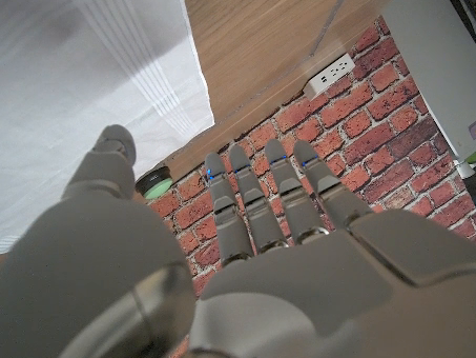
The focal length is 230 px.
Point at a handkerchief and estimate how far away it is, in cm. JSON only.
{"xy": [34, 110], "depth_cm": 17.4}
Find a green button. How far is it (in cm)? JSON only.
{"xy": [157, 185], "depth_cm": 52.0}
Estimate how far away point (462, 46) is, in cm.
140.6
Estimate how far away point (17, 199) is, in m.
0.263
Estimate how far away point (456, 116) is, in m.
1.417
